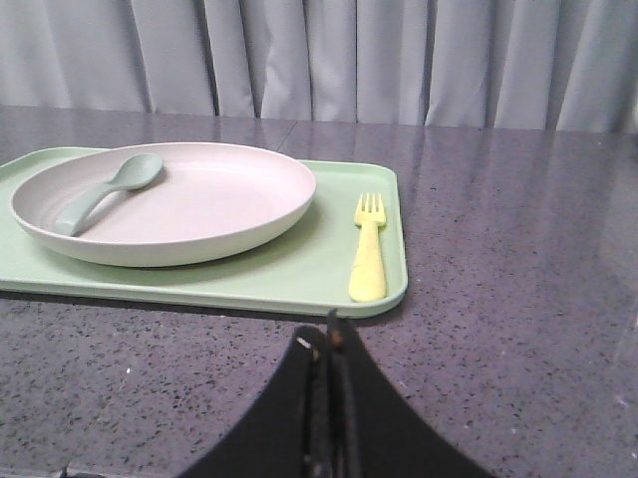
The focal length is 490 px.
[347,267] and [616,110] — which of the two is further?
[616,110]

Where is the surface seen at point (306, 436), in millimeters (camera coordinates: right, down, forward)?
(-1, 30, 70)

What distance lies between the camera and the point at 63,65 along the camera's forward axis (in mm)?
761

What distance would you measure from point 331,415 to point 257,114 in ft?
2.348

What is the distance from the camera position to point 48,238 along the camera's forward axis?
0.303 m

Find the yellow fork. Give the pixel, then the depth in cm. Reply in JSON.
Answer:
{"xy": [368, 248], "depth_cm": 34.4}

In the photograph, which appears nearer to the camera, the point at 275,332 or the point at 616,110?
the point at 275,332

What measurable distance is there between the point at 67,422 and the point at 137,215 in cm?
21.4

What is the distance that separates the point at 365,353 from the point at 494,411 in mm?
154

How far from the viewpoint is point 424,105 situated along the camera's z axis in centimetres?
72.1

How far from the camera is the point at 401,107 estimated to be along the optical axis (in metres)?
0.728

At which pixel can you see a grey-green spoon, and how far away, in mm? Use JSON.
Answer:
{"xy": [105, 188], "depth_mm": 402}

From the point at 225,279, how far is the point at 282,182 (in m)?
0.151

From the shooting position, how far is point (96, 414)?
21.5 cm

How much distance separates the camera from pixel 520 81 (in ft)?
2.251

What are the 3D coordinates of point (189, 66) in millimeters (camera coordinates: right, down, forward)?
(-188, -241, 737)

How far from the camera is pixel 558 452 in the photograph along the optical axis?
0.659ft

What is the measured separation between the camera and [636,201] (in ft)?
1.505

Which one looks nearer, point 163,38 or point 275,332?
point 275,332
